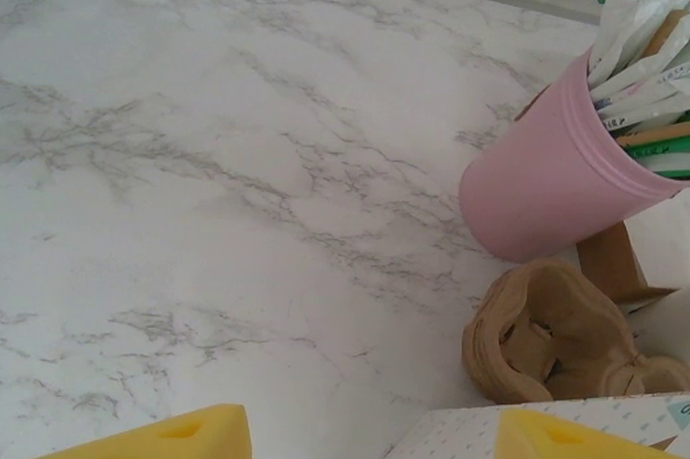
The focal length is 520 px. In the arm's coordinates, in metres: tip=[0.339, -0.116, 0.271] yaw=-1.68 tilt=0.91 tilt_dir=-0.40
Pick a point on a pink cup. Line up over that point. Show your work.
Pink cup: pixel (555, 181)
Where the gripper would land: (236, 451)
Gap right in the picture ≈ 0.178 m
Gap up in the picture ≈ 0.170 m
Picture right, in the arm's axes = (cos(yaw), sin(yaw)) = (cos(-1.68), sin(-1.68)) = (-0.109, -0.994)
Picture up, in the arm's axes = (-sin(yaw), cos(yaw)) = (0.994, -0.109)
Move = gap right * picture right + gap up * picture up = 0.178 * (-0.109, -0.994) + 0.170 * (0.994, -0.109) = (0.150, -0.195) m
Target = tip + move = (0.339, -0.116) + (0.150, -0.195) = (0.489, -0.311) m
Length of the move = sqrt(0.150^2 + (-0.195)^2) = 0.246 m
Lined up already (within 0.02 m)? 0.246 >= 0.02, so no
